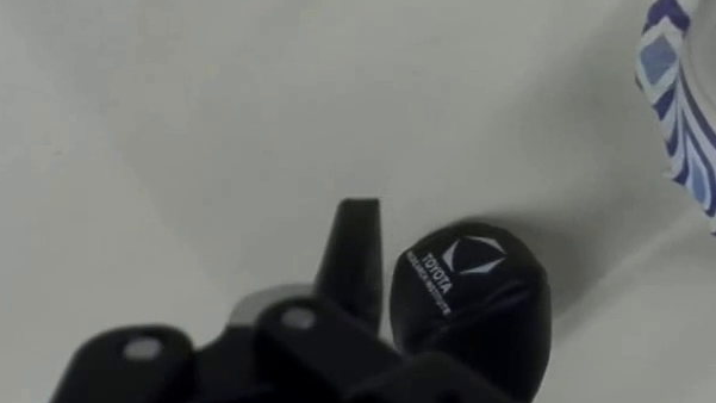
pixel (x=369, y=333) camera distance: 5in
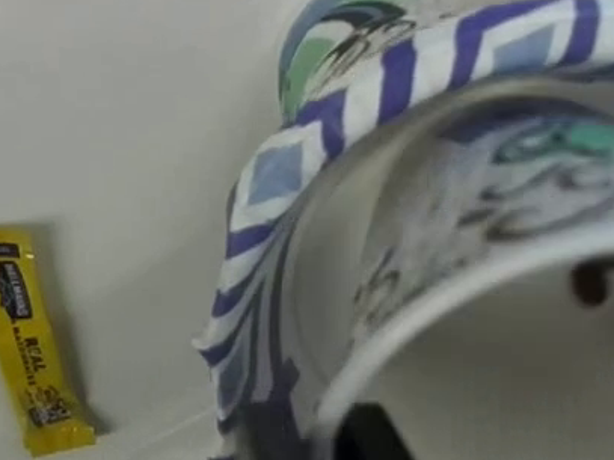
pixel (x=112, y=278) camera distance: 16in
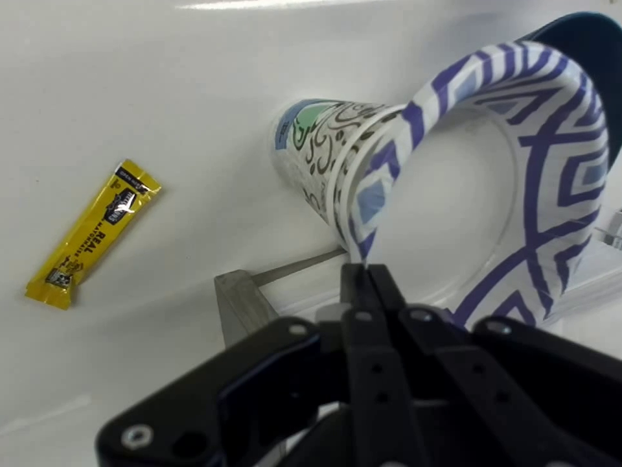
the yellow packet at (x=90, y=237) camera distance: 12in
